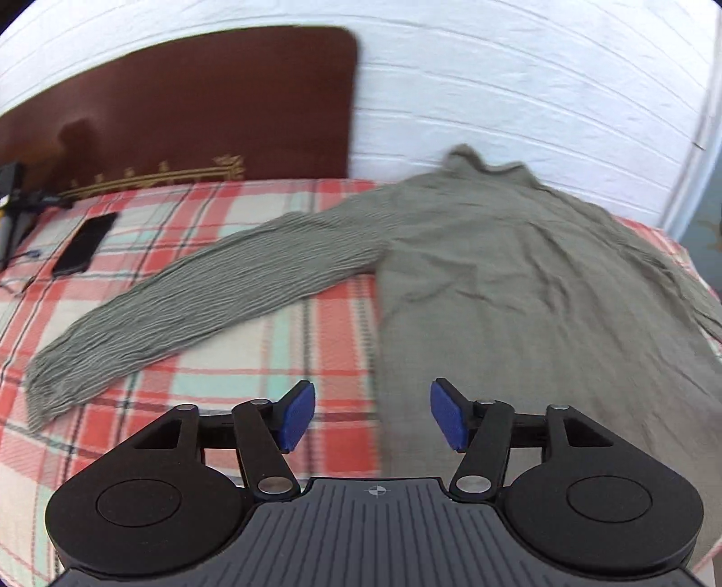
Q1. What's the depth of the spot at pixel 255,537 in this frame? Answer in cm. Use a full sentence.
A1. The estimated depth of the spot at pixel 255,537 from the camera is 4.5 centimetres.

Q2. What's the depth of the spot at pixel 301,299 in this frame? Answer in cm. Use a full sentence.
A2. The estimated depth of the spot at pixel 301,299 from the camera is 31.3 centimetres.

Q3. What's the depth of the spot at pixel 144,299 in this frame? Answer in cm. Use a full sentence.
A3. The estimated depth of the spot at pixel 144,299 from the camera is 28.7 centimetres.

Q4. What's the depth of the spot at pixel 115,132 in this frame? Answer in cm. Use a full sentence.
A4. The estimated depth of the spot at pixel 115,132 from the camera is 40.1 centimetres.

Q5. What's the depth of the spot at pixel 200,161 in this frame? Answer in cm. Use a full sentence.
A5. The estimated depth of the spot at pixel 200,161 from the camera is 46.9 centimetres.

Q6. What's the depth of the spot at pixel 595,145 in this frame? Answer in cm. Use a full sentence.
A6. The estimated depth of the spot at pixel 595,145 from the camera is 51.5 centimetres.

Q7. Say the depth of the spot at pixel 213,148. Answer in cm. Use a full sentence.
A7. The spot at pixel 213,148 is at a depth of 46.3 centimetres.

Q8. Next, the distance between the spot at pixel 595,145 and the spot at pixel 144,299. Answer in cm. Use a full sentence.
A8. The straight-line distance between the spot at pixel 595,145 and the spot at pixel 144,299 is 79.0 centimetres.

